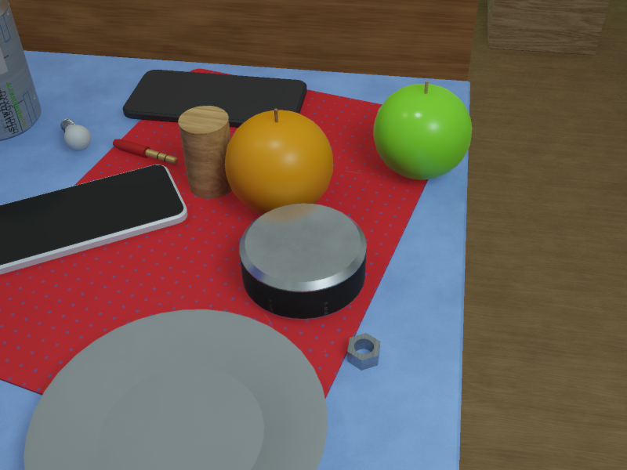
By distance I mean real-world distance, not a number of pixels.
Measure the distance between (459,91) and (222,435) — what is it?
16.35 inches

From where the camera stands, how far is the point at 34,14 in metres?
1.04

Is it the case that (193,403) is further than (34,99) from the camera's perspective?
No

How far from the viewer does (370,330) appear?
48.8 cm

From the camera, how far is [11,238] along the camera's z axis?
546 millimetres

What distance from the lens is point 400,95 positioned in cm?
56.9

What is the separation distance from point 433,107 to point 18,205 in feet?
1.06

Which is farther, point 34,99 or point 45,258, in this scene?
point 34,99

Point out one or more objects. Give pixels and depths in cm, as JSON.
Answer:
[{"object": "can", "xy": [303, 261], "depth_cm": 48.4}, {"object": "nut", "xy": [364, 344], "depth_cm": 47.4}, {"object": "plug", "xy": [143, 150], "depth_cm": 62.2}, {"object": "cylinder", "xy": [205, 150], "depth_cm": 55.7}]

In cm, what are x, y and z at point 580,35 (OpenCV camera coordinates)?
(88.4, -66.1, 248.5)

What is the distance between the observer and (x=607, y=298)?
1.71m

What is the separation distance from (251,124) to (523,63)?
214.9 centimetres

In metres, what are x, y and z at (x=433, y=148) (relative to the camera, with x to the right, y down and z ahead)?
(0.089, -0.064, 0.555)

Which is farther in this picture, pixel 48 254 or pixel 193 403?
pixel 48 254

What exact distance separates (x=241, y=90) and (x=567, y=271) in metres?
1.30

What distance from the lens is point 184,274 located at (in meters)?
0.53

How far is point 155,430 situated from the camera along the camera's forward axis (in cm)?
42.9

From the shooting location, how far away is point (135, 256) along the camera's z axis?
541 mm
